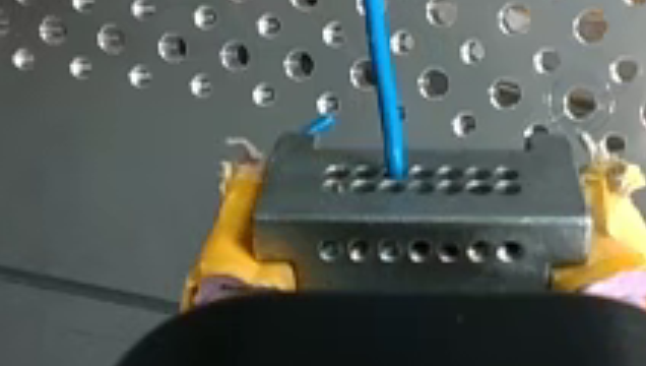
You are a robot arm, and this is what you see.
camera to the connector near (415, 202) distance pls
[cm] That's 11.7 centimetres.
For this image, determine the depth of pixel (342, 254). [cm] 11.8 centimetres.
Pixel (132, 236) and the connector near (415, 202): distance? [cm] Roughly 18.8 centimetres in a straight line.
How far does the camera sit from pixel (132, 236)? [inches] Approximately 11.4 inches.
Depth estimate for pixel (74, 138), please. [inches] About 11.5 inches from the camera.
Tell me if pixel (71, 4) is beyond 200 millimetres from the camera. Yes.
